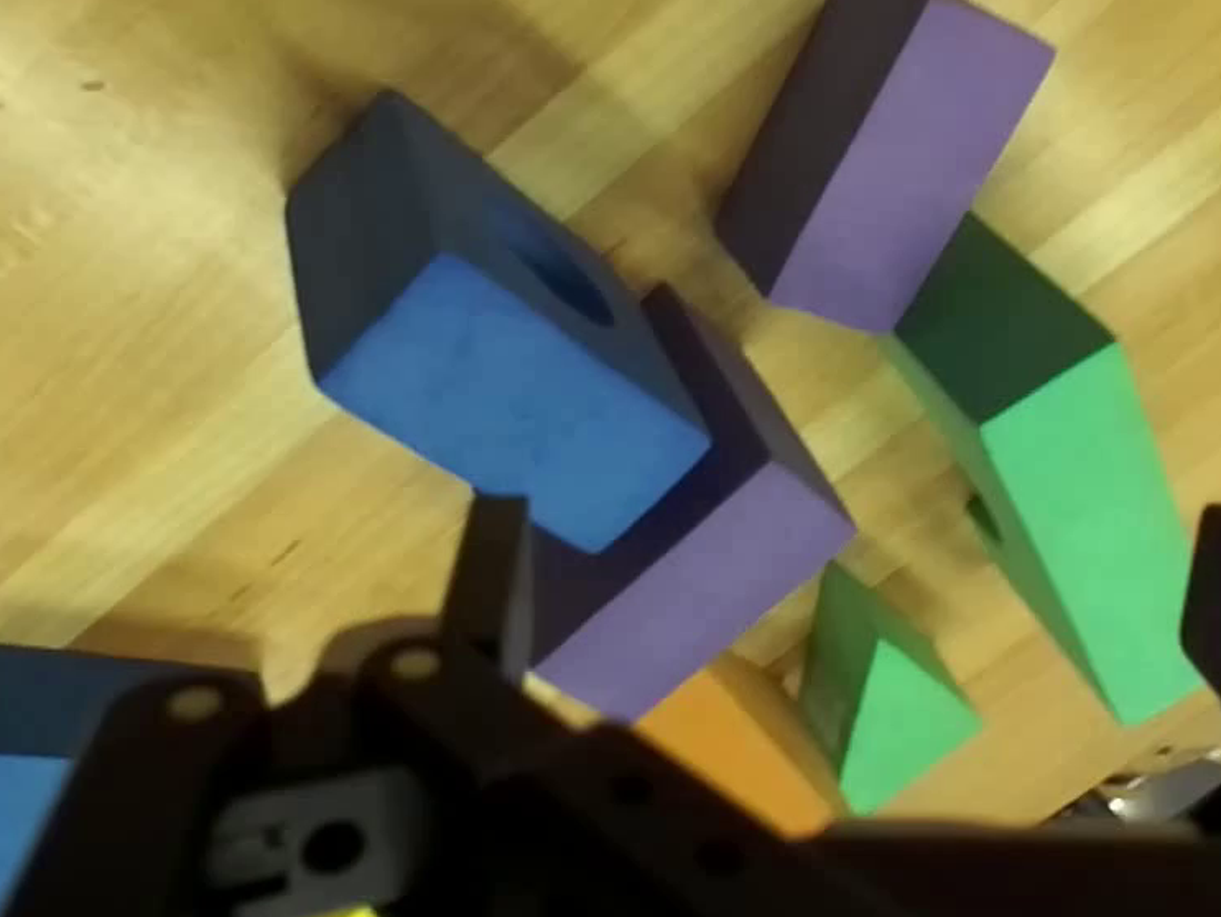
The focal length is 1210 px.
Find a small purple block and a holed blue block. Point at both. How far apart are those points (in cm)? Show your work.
Small purple block: at (904, 160), depth: about 27.0 cm
Holed blue block: at (492, 386), depth: about 22.5 cm
Offset in the image plane: about 10.0 cm
Depth offset = 27.0 - 22.5 = 4.5 cm
Straight-line distance = sqrt(offset in the image plane^2 + depth offset^2) = sqrt(10.0^2 + 4.5^2) = 11.0 cm
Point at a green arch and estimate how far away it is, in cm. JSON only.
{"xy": [1078, 491], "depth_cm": 29.0}
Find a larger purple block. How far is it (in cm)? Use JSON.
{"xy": [705, 590], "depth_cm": 27.3}
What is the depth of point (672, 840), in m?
0.084
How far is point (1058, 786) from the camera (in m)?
0.539
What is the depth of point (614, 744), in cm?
9.5
